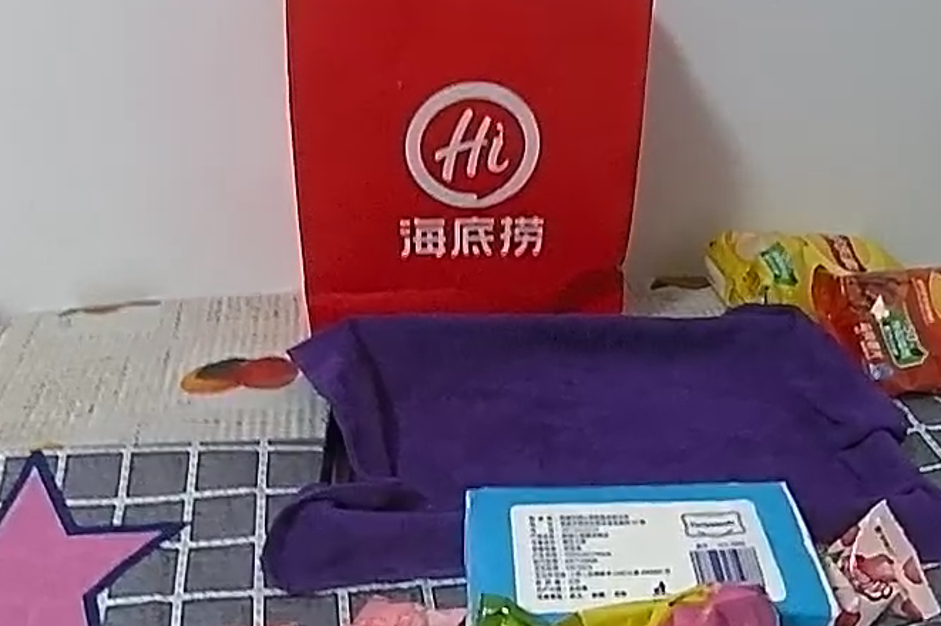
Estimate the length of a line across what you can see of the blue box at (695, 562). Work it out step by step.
Actual size ~ 16.1 cm
Edges: (465, 531), (826, 580)
Size in pixels = sqrt((826 - 465)**2 + (580 - 531)**2) = 364 px
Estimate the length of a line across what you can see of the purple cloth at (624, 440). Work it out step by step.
Actual size ~ 34.1 cm
Edges: (327, 454), (906, 428)
Size in pixels = sqrt((906 - 327)**2 + (454 - 428)**2) = 580 px
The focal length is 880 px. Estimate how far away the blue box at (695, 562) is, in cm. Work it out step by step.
Depth = focal length * actual size / size in pixels = 880 * 16.1 / 364 = 38.9 cm
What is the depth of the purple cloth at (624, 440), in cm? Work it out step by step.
Depth = focal length * actual size / size in pixels = 880 * 34.1 / 580 = 51.7 cm
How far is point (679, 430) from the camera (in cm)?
54.7
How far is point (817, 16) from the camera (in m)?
0.66
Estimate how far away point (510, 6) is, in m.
0.48
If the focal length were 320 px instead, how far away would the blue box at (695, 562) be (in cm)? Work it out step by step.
Depth = focal length * actual size / size in pixels = 320 * 16.1 / 364 = 14.2 cm
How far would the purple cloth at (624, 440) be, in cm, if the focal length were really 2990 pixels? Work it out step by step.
Depth = focal length * actual size / size in pixels = 2990 * 34.1 / 580 = 175.8 cm
